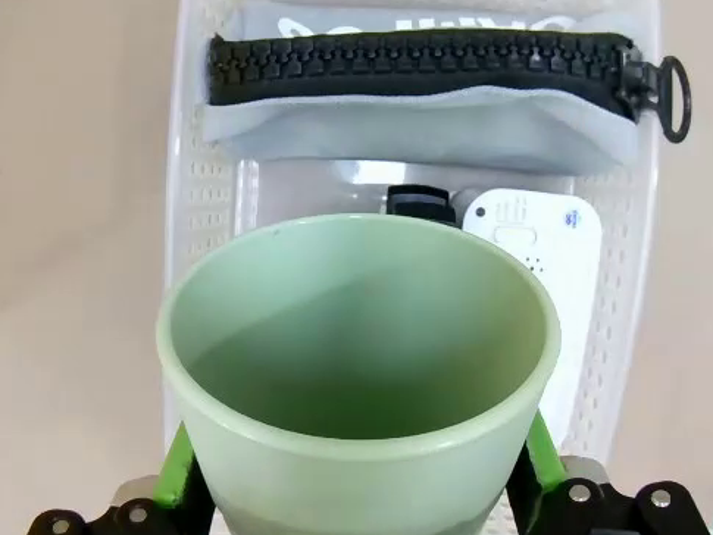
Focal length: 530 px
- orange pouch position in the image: orange pouch not visible
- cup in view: yes
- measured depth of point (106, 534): 9 centimeters
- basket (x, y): (200, 191)
